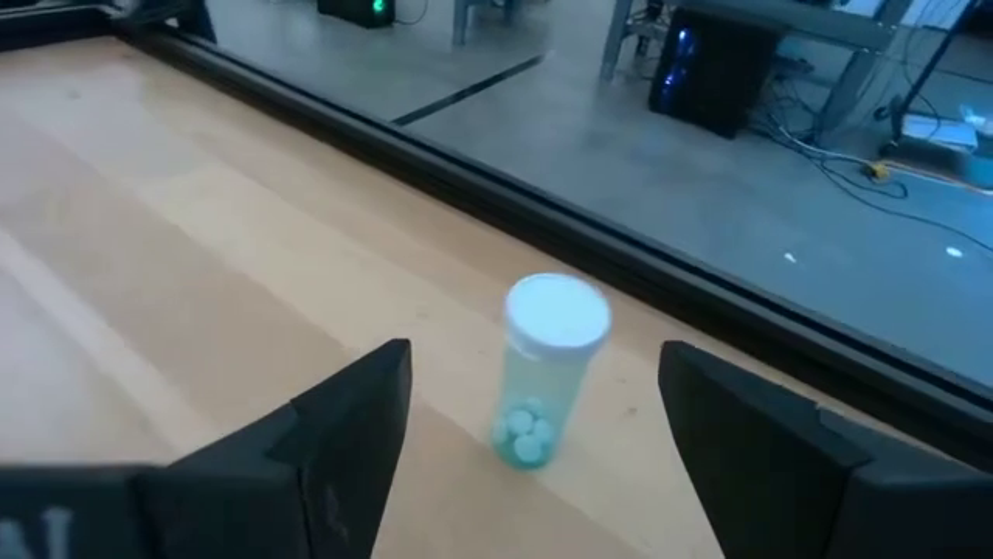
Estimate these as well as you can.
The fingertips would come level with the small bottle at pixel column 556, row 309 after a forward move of 0.021 meters.
